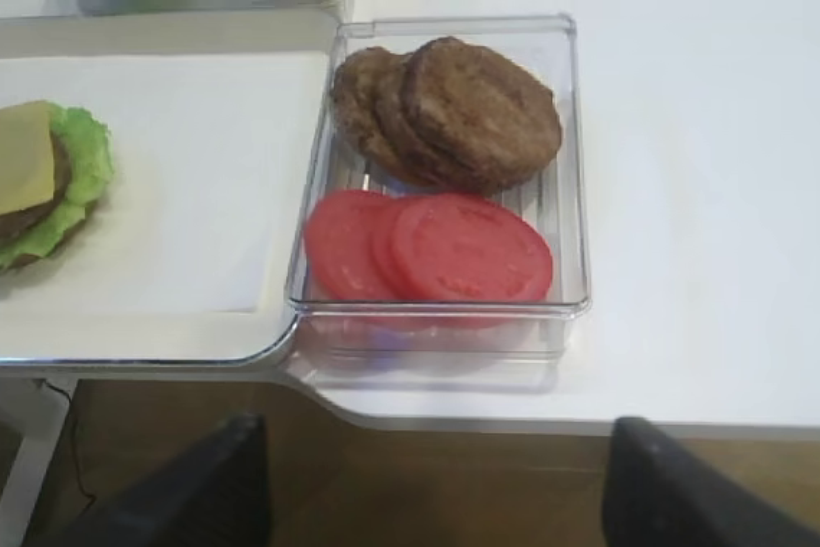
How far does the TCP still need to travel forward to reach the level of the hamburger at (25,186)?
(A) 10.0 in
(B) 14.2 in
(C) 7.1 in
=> A
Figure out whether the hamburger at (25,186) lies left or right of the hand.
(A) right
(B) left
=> B
